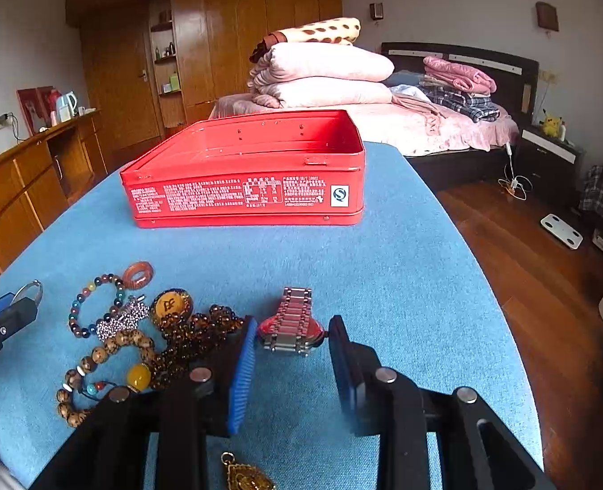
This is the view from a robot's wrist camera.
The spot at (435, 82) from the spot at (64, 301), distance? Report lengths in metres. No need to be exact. 2.02 metres.
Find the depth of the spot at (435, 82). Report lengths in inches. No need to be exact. 56 inches.
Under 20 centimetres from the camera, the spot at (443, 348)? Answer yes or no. Yes.
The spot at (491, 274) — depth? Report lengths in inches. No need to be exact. 35 inches.
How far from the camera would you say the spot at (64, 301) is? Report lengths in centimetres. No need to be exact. 18 centimetres.
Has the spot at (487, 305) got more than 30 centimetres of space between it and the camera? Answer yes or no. No.
